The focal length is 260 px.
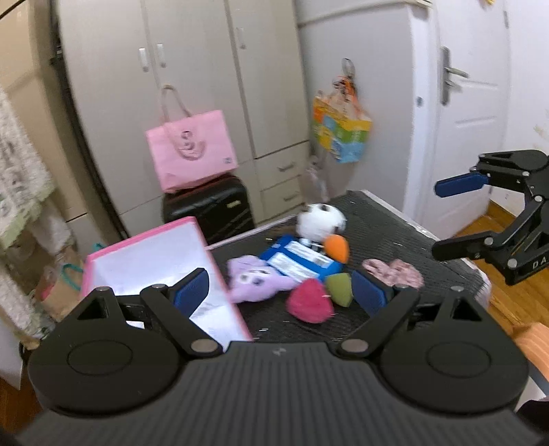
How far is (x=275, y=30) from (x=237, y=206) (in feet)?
2.79

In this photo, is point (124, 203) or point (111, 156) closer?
point (111, 156)

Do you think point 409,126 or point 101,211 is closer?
point 409,126

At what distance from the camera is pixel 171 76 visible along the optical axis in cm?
87.2

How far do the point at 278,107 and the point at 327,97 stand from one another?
0.29 meters

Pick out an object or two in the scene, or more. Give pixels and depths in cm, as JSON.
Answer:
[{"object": "counter", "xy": [384, 236], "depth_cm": 47.7}]

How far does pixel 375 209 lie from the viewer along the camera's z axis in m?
0.56

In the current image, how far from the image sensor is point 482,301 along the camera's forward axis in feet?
1.04

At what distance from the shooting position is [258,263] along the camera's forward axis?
0.42m

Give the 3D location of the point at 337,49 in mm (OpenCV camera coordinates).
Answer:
(256, -700, 925)

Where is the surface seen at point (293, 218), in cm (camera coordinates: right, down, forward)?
(3.4, 1.4, 56.3)

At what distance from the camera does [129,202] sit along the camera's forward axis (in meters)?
1.00

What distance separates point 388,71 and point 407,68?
8.8 cm

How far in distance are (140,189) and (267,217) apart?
0.73 m

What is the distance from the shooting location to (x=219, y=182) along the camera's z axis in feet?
3.40

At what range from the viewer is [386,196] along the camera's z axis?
1.02 metres

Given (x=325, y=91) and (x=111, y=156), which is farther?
(x=325, y=91)

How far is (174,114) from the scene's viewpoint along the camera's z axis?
95.2 centimetres
